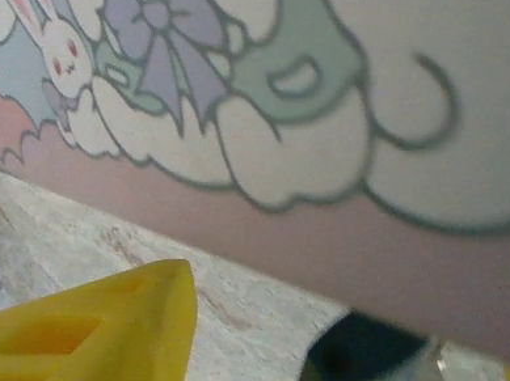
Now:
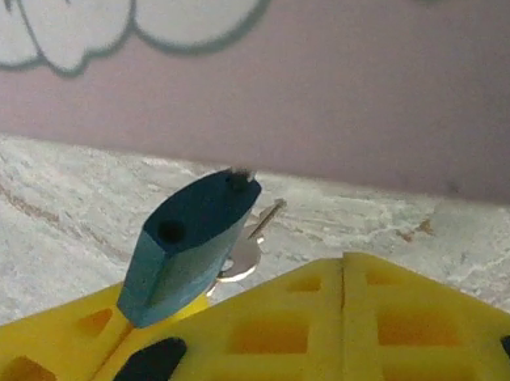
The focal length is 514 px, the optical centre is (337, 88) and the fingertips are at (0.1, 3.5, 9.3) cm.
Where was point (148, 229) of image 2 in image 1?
[314, 353]
